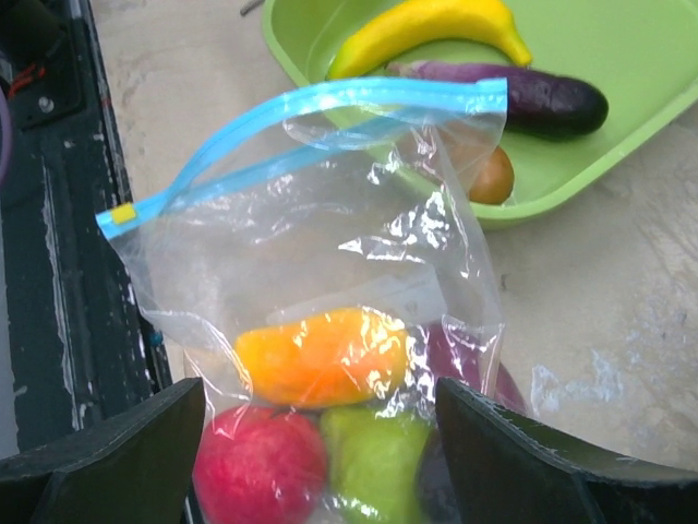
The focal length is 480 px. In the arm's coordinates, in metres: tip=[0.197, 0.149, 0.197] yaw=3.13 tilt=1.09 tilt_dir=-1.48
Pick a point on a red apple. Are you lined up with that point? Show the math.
Red apple: pixel (261, 459)
Going straight down, the gripper lands at: (363, 408)
Offset right in the picture ≈ -0.055 m
Offset up in the picture ≈ -0.027 m
Picture right, in the arm's axes = (cos(yaw), sin(yaw)) = (cos(3.13), sin(3.13)) = (-1.000, 0.012)
Picture up, in the arm's axes = (-sin(yaw), cos(yaw)) = (-0.012, -1.000)
Move = offset right × picture right + offset up × picture up = -0.055 × (-1.000, 0.012) + (-0.027) × (-0.012, -1.000) = (0.055, 0.026) m
Target = tip + move = (0.197, 0.149) + (0.055, 0.026) = (0.252, 0.175) m
Distance to move = √(0.055² + 0.026²) = 0.061 m
Lined up (within 0.02 m)? 0.061 ≥ 0.02, so no
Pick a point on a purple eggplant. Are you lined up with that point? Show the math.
Purple eggplant: pixel (556, 108)
Going straight down, the gripper lands at: (363, 408)
Offset right in the picture ≈ 0.144 m
Offset up in the picture ≈ 0.201 m
Picture right, in the arm's axes = (cos(yaw), sin(yaw)) = (cos(3.13), sin(3.13)) = (-1.000, 0.012)
Picture up, in the arm's axes = (-sin(yaw), cos(yaw)) = (-0.012, -1.000)
Move = offset right × picture right + offset up × picture up = 0.144 × (-1.000, 0.012) + 0.201 × (-0.012, -1.000) = (-0.146, -0.199) m
Target = tip + move = (0.197, 0.149) + (-0.146, -0.199) = (0.051, -0.050) m
Distance to move = √((-0.146)² + (-0.199)²) = 0.247 m
Lined up (within 0.02 m)? 0.247 ≥ 0.02, so no
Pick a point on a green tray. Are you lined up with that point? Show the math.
Green tray: pixel (652, 49)
Going straight down, the gripper lands at: (363, 408)
Offset right in the picture ≈ 0.235 m
Offset up in the picture ≈ 0.269 m
Picture right, in the arm's axes = (cos(yaw), sin(yaw)) = (cos(3.13), sin(3.13)) = (-1.000, 0.012)
Picture up, in the arm's axes = (-sin(yaw), cos(yaw)) = (-0.012, -1.000)
Move = offset right × picture right + offset up × picture up = 0.235 × (-1.000, 0.012) + 0.269 × (-0.012, -1.000) = (-0.238, -0.266) m
Target = tip + move = (0.197, 0.149) + (-0.238, -0.266) = (-0.041, -0.117) m
Distance to move = √((-0.238)² + (-0.266)²) = 0.357 m
Lined up (within 0.02 m)? 0.357 ≥ 0.02, so no
